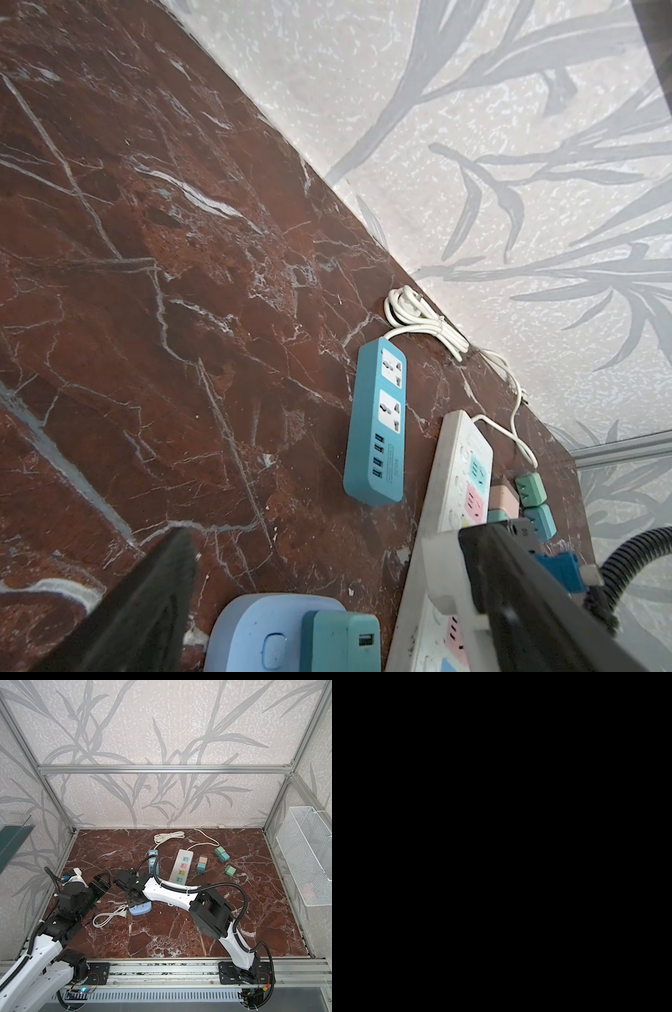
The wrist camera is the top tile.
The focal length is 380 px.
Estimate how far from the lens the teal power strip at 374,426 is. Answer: approximately 36.0 cm
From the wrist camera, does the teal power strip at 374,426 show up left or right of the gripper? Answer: right
